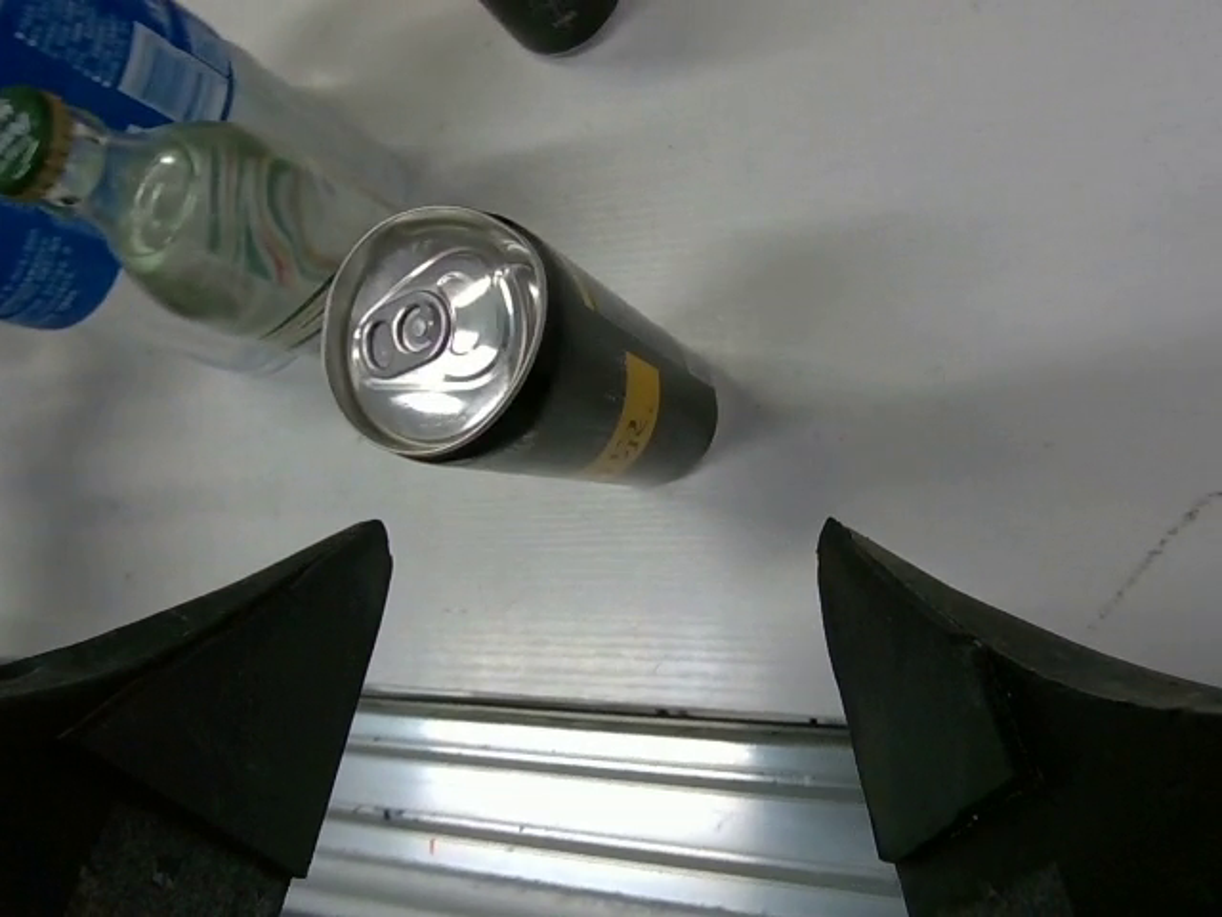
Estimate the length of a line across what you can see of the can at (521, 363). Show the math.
True size: about 5.1 cm
Edges: (509, 470), (536, 238)
Size in the image = sqrt((536 - 509)^2 + (470 - 238)^2) = 234 px
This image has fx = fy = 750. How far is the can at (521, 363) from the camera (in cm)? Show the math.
Distance = focal length * true size / size in the image = 750 * 5.1 / 234 = 16.3 cm
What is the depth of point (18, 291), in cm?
24.5
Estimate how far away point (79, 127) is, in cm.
18.0
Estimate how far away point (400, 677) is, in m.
0.321
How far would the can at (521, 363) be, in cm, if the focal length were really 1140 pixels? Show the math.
Distance = focal length * true size / size in the image = 1140 * 5.1 / 234 = 24.8 cm
